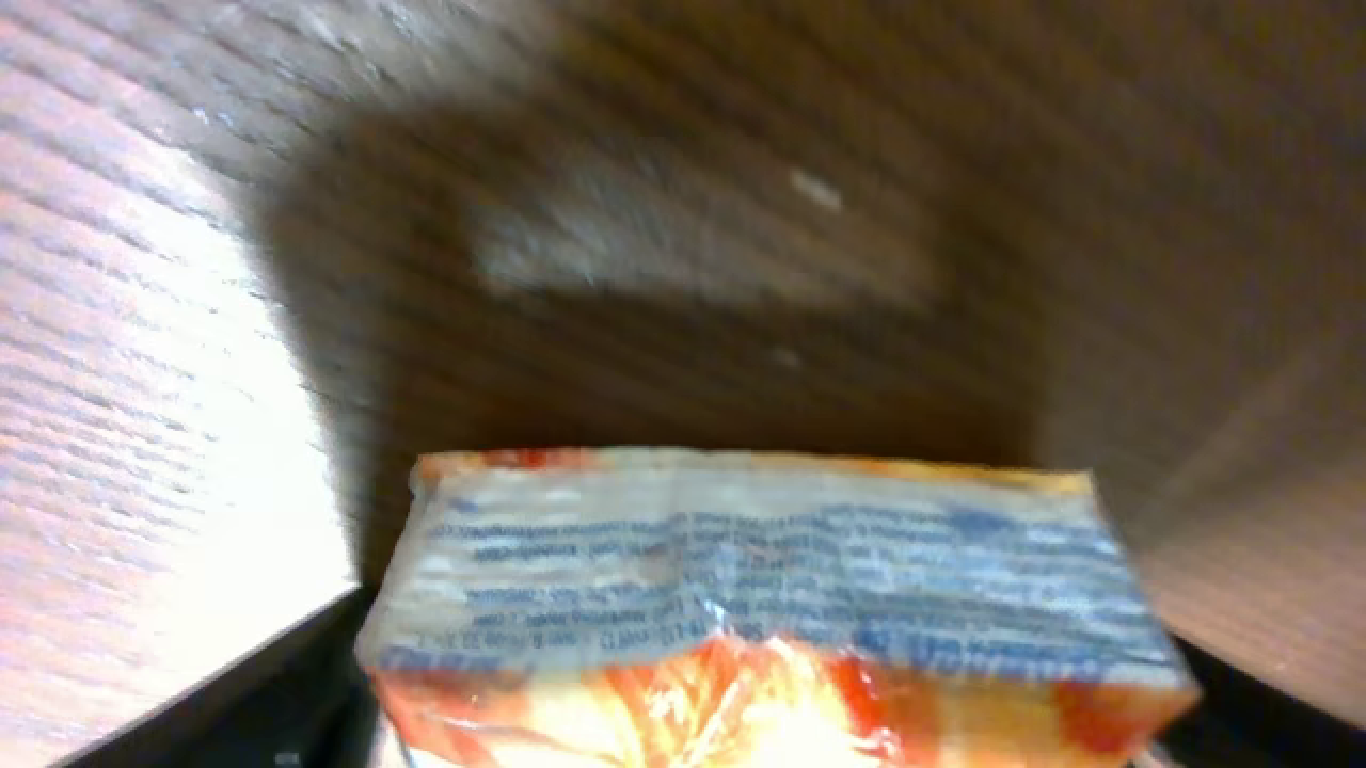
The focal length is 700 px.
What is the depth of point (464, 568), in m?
0.064
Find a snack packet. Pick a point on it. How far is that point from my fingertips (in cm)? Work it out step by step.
Where the fingertips would meet: pixel (675, 635), depth ~ 9.5 cm
Snack packet: pixel (662, 606), depth ~ 6.1 cm
Ahead = object depth - fingertip depth = 6.1 - 9.5 = -3.4 cm
Right of the fingertips ~ -0.1 cm
Down from the fingertips ~ -1.5 cm
Distance = sqrt(ahead**2 + right**2 + down**2) = sqrt((-3.4)**2 + (-0.1)**2 + (-1.5)**2) = 3.7 cm
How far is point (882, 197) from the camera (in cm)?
6.1
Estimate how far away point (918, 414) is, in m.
0.077
